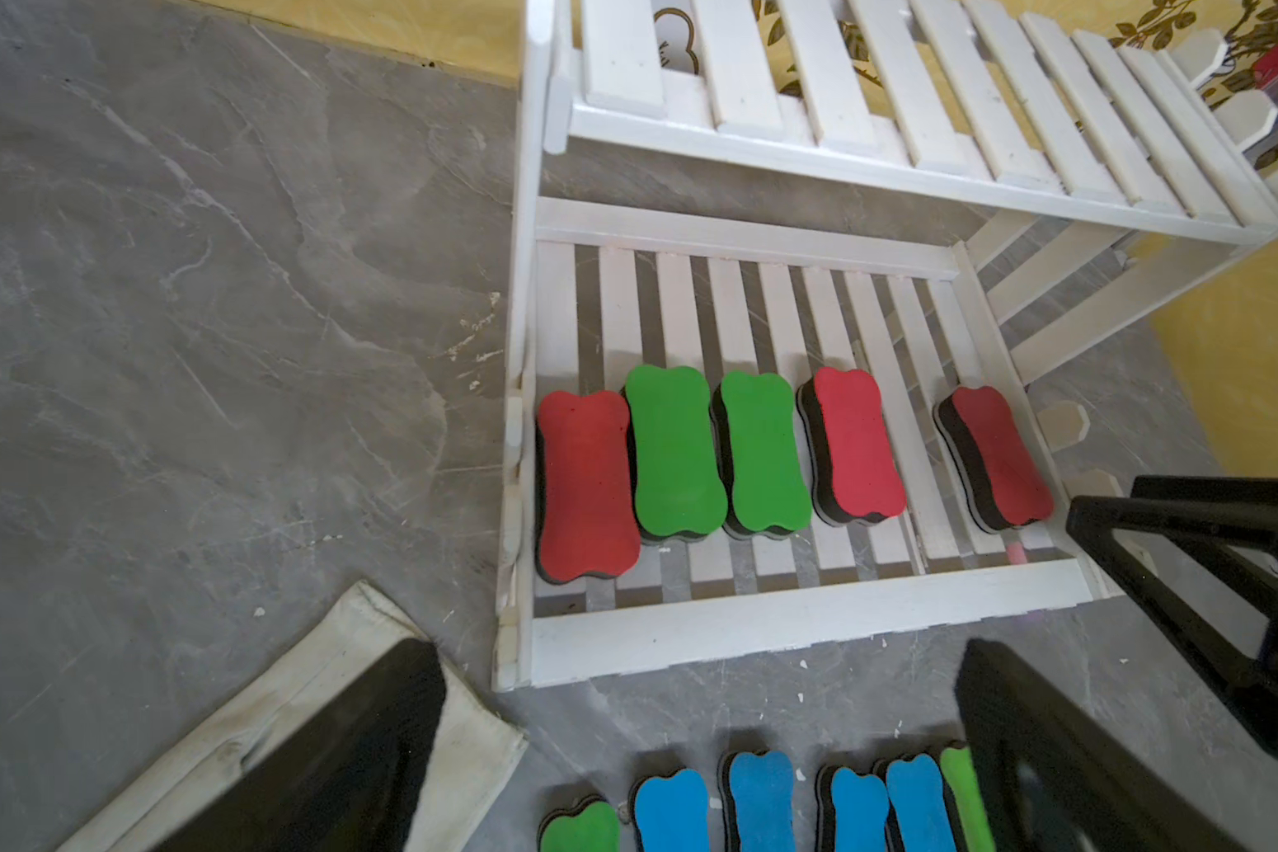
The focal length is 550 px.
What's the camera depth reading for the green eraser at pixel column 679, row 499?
22.3 cm

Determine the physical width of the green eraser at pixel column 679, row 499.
3.5 cm

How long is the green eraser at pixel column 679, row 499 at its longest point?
6.8 cm

